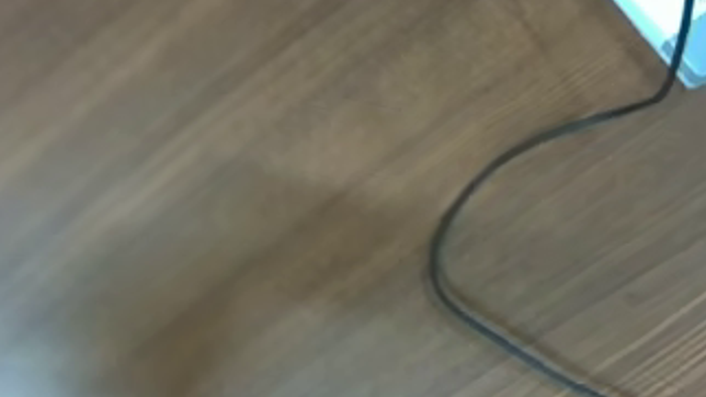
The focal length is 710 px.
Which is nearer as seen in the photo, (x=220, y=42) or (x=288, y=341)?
(x=288, y=341)

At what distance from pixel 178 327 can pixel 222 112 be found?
0.140m

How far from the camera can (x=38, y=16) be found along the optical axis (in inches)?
19.99

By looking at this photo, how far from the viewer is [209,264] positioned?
0.457 metres

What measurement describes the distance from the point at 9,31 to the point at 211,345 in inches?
10.39

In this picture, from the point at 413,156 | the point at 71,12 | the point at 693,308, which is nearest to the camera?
the point at 693,308

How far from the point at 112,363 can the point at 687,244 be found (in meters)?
0.360

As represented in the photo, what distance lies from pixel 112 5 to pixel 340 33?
16.2 cm

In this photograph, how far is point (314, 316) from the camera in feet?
1.434

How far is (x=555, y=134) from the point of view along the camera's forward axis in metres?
0.416

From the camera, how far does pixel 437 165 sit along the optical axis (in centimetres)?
43.1

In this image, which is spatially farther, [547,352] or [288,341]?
[288,341]

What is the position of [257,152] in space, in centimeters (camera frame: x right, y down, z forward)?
(-6.0, -2.9, 45.8)

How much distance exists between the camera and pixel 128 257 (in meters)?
0.470

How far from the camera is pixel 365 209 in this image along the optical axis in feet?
1.436

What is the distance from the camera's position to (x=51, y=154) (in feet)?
1.614

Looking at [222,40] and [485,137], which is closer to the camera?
[485,137]

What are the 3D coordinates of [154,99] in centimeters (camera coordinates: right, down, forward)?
(-13.0, -6.5, 48.0)

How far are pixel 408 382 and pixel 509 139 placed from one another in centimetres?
15.7

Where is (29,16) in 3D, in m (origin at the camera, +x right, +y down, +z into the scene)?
(-0.224, -0.126, 0.509)

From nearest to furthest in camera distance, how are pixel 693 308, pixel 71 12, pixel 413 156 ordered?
1. pixel 693 308
2. pixel 413 156
3. pixel 71 12

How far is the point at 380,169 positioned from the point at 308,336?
111 millimetres

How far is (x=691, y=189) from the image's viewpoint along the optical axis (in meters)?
0.395
